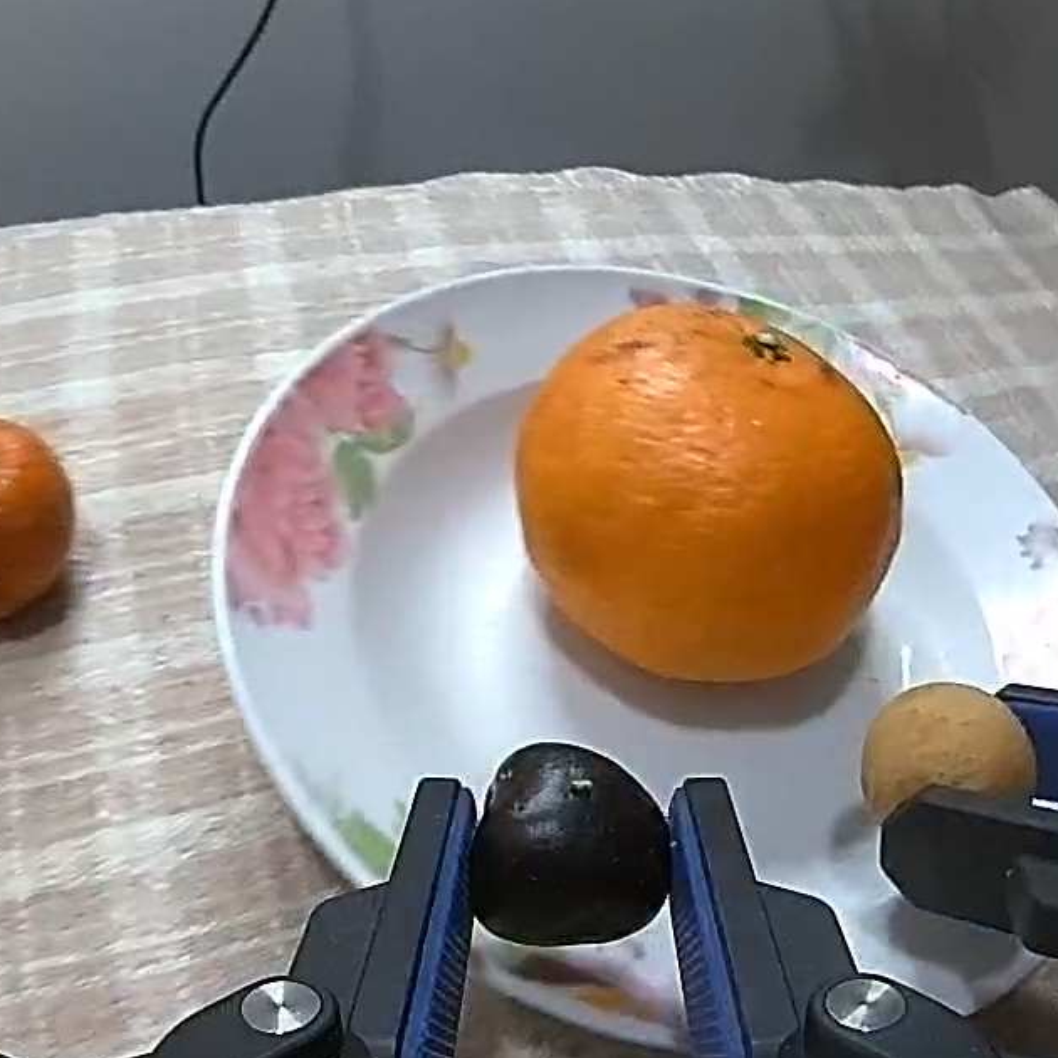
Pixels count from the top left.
Would a stick that only spans the distance from the camera to the orange at (x=709, y=486) be long enough to touch the dark round fruit at (x=570, y=850) from the camera?
A) no
B) yes
-> B
Mirror this picture across its vertical midline: is the orange at (x=709, y=486) now left or right of centre?
A) right
B) left
-> B
Moving straight at a fixed speed, which of the orange at (x=709, y=486) or the dark round fruit at (x=570, y=850) would take the camera more seconds to touch?
A) the orange
B) the dark round fruit
-> A
Were the photo printed and hung upside down on a wall, which of the dark round fruit at (x=570, y=850) or the orange at (x=709, y=486) would be seen nearer the ceiling?
A) the dark round fruit
B) the orange
-> A
Sweeping a ruler's edge top-to-bottom across the picture, which object does it meet first, the dark round fruit at (x=570, y=850) or the orange at (x=709, y=486)?
A) the orange
B) the dark round fruit
-> A
Counting pixel columns from the left edge, does the orange at (x=709, y=486) come after the middle column?
A) no
B) yes
-> B
